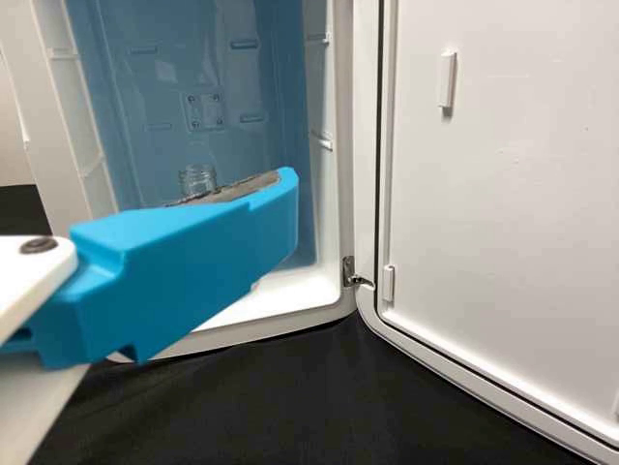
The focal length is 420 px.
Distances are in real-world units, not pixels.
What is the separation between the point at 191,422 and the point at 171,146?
333 millimetres

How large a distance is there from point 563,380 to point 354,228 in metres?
0.199

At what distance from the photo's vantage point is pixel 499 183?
0.279 metres

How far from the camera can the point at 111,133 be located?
1.588 ft

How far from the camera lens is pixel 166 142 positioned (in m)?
0.531

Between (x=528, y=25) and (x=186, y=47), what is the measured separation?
381 millimetres

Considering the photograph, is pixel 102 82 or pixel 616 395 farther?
pixel 102 82

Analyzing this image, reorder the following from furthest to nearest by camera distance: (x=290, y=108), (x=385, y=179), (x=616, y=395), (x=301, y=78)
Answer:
(x=290, y=108) > (x=301, y=78) > (x=385, y=179) > (x=616, y=395)

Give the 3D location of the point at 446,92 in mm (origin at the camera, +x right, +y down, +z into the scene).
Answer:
(97, -97, 292)

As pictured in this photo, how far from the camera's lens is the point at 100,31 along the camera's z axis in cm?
45.7

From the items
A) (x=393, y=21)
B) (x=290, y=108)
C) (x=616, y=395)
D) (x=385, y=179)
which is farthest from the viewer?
(x=290, y=108)

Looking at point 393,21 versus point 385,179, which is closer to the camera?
point 393,21

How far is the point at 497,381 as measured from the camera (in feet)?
1.040

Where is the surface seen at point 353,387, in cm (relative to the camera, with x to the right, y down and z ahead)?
(4.1, 13.3, 36.4)

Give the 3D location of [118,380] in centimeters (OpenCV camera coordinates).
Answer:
(-17.7, 13.9, 40.2)

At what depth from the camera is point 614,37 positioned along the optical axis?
0.211m

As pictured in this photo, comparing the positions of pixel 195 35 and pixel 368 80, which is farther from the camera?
pixel 195 35

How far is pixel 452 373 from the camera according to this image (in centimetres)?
35.0

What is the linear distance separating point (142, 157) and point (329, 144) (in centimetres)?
26.5

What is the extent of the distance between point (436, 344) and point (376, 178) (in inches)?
5.86

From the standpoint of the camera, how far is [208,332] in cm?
41.4

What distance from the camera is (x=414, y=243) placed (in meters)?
0.352

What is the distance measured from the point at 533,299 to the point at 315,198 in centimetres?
24.6
